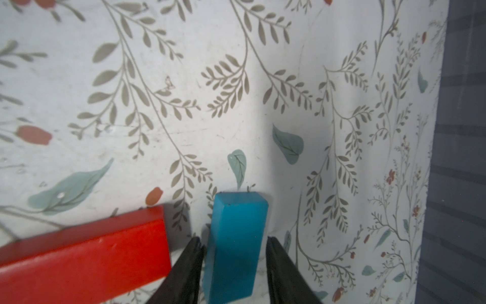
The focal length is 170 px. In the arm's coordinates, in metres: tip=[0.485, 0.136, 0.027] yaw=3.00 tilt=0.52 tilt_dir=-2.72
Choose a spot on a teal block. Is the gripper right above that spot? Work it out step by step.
Teal block: at (237, 232)
Going straight down, the gripper lands at: (236, 245)
Error right in the image ≈ 0.001 m
Error up in the image ≈ 0.007 m
Image right, in the arm's axes = (cos(yaw), sin(yaw)) = (cos(3.00), sin(3.00)) = (-0.990, 0.141)
Image up, in the arm's axes = (-sin(yaw), cos(yaw)) = (-0.141, -0.990)
Move = error right × image right + error up × image up = 0.001 × (-0.990, 0.141) + 0.007 × (-0.141, -0.990) = (-0.002, -0.007) m
New position = tip + move = (0.485, 0.136) + (-0.002, -0.007) = (0.483, 0.129) m
Length of the move = √((-0.002)² + (-0.007)²) = 0.007 m
Lined up (within 0.02 m)? 0.007 < 0.02, so yes
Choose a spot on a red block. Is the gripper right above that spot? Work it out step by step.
Red block: at (84, 260)
Going straight down, the gripper lands at: (236, 245)
Error right in the image ≈ -0.066 m
Error up in the image ≈ 0.013 m (measured in the arm's xy plane; from this camera angle, the point appears below the landing spot)
Image right, in the arm's axes = (cos(yaw), sin(yaw)) = (cos(3.00), sin(3.00)) = (-0.990, 0.141)
Image up, in the arm's axes = (-sin(yaw), cos(yaw)) = (-0.141, -0.990)
Move = error right × image right + error up × image up = -0.066 × (-0.990, 0.141) + 0.013 × (-0.141, -0.990) = (0.064, -0.022) m
New position = tip + move = (0.485, 0.136) + (0.064, -0.022) = (0.549, 0.114) m
Length of the move = √(0.064² + (-0.022)²) = 0.068 m
Lined up (within 0.02 m)? 0.068 ≥ 0.02, so no
